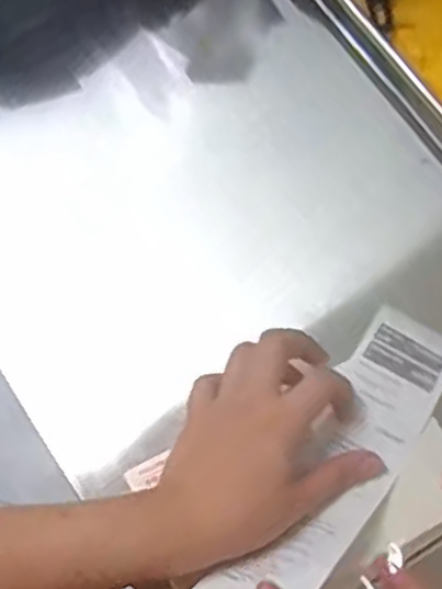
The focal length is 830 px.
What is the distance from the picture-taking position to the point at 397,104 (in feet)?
1.955

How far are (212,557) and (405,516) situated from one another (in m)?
0.108

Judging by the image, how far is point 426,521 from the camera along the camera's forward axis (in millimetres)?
442

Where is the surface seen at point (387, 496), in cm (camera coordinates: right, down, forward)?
(9.2, 11.1, 44.4)

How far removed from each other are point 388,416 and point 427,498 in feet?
0.169

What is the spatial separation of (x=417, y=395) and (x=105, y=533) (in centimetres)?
19.2

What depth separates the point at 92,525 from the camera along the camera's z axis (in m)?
0.404

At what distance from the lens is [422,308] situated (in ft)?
2.465

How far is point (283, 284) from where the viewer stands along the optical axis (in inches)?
30.63

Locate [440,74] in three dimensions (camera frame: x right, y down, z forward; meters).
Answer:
(0.149, -0.148, 0.566)

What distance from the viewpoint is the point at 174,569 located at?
0.414m

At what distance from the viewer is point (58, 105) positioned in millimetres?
693

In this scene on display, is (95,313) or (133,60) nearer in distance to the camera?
(133,60)

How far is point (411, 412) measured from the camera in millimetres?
466

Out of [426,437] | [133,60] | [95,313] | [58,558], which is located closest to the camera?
[58,558]

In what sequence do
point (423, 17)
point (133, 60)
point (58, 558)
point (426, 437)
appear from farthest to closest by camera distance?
point (133, 60) → point (423, 17) → point (426, 437) → point (58, 558)

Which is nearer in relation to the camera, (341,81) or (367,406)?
(367,406)

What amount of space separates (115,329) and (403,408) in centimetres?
36.4

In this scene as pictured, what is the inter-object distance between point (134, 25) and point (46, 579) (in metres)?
0.447

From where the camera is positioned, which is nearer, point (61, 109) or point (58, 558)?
point (58, 558)

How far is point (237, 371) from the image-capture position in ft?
1.507

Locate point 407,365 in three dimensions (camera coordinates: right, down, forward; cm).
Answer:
(11.0, 4.2, 48.2)

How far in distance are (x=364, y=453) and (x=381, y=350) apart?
0.065 m
